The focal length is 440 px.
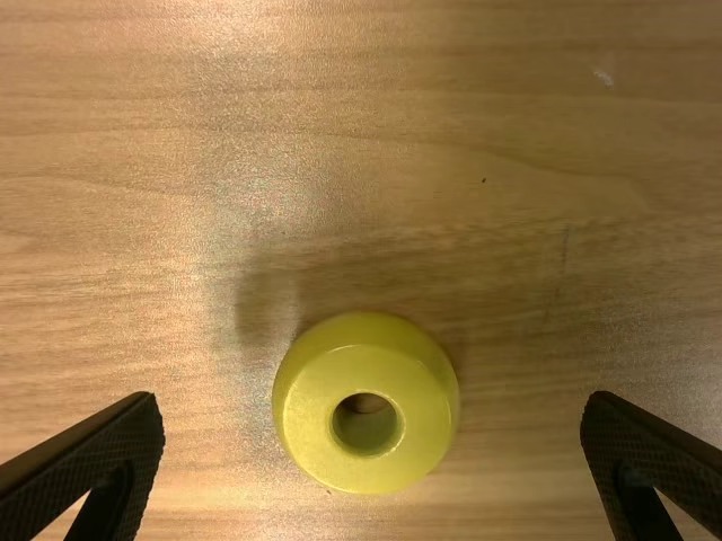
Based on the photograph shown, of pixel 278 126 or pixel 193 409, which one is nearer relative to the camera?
pixel 278 126

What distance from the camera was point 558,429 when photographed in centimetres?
13.0

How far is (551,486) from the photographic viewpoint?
0.442 ft

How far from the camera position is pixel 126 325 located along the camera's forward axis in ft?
0.409

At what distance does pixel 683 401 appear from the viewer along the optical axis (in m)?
0.127

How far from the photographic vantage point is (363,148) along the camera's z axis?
0.111 metres

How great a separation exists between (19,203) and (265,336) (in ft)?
0.244

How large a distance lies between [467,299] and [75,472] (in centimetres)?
9.3

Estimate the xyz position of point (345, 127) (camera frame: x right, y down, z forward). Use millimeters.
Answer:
(-5, -35, 110)

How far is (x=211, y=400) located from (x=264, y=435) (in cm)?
1.9

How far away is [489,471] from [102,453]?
109 millimetres

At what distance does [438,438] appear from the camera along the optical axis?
109 mm

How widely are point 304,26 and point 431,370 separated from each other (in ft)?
0.287

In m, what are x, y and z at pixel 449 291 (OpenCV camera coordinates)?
(0.023, 0.006, 0.120)

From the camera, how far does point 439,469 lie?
13.4cm

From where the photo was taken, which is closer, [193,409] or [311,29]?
[311,29]

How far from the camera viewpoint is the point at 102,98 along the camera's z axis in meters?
0.109

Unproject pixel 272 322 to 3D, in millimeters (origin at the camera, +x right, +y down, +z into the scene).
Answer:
(-26, 15, 123)

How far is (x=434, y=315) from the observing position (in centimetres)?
12.2

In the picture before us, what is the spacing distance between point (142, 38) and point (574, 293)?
12.8 centimetres
